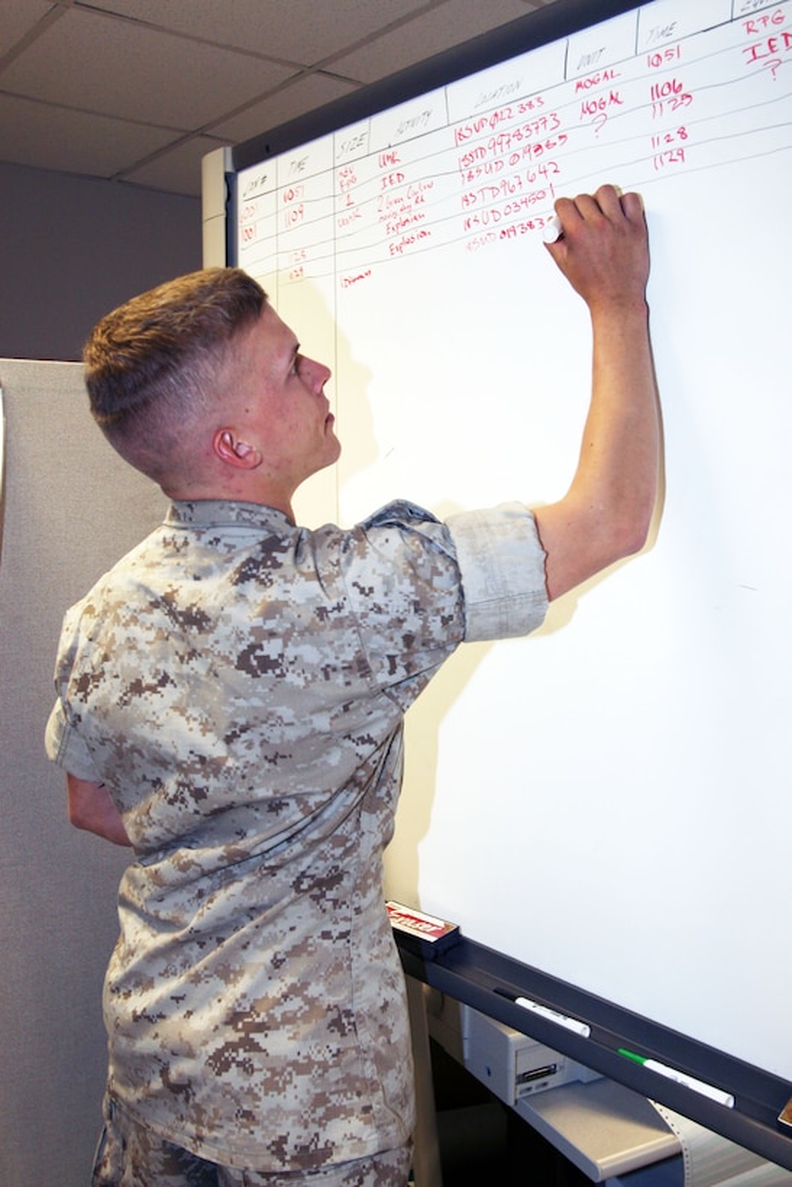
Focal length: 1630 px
> How far off is the dry erase marker on tray near <681, 1079> from point <228, 445>?
Options: 3 ft | 2 ft
3 ft
> What's the difference between how far the eraser near <422, 931> is and how far the dry erase marker on tray near <681, 1079> is from the camera?
Options: 2 ft | 11 ft | 1 ft | 5 ft
1 ft
> depth from camera for point <61, 961>
Options: 12 ft | 8 ft | 19 ft | 31 ft
8 ft
> Measure how far point <782, 359> and the eraser near <422, 931> are from each other.
Options: 5 ft | 3 ft
3 ft
> Please tell me the depth of point <782, 359> as seen from the camera.
Options: 16 ft | 9 ft | 5 ft | 27 ft
5 ft
